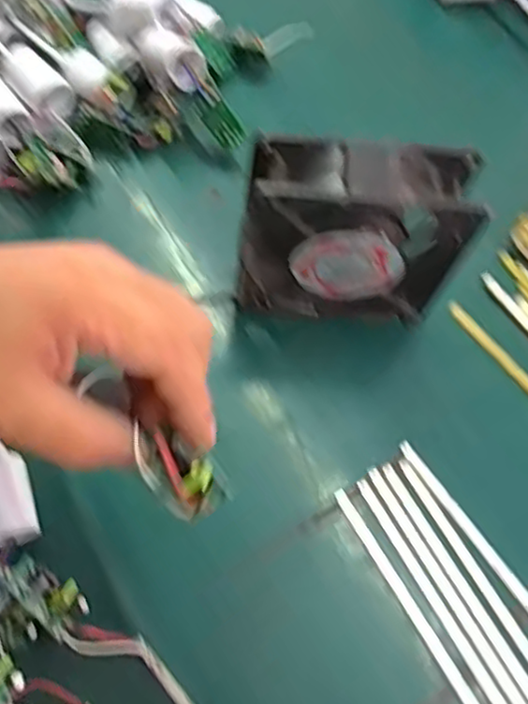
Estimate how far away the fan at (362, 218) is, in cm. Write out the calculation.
Edges: (242, 218), (489, 218)
Physical size ≈ 14.1 cm
Apparent size = 489 − 242 = 247 px
Focal length ≈ 680 px
Depth = focal length × physical size ÷ apparent size = 680 × 14.1 ÷ 247 = 38.8 cm
